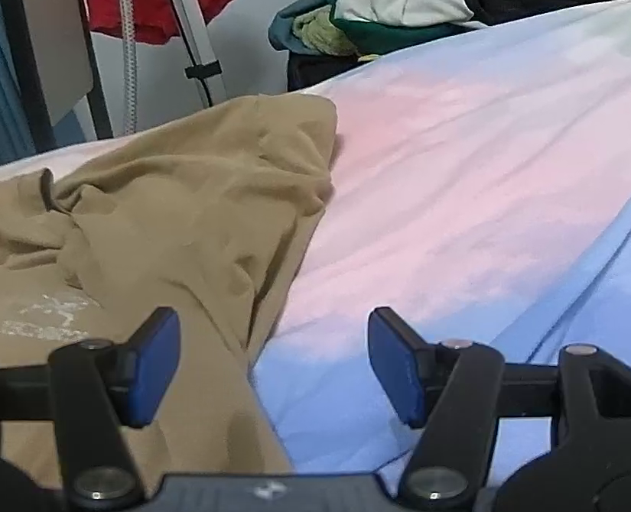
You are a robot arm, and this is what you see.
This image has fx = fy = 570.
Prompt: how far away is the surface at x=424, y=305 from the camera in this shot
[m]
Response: The surface at x=424, y=305 sits about 0.294 m away.

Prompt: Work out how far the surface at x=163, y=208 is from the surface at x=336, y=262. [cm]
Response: Somewhere around 12.8 cm.

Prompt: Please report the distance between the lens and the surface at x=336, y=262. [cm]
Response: Estimated at 34.3 cm.

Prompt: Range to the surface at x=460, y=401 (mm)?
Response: That's 80 mm.

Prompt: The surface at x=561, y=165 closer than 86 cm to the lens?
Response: Yes.

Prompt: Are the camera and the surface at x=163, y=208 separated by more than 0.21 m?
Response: Yes.

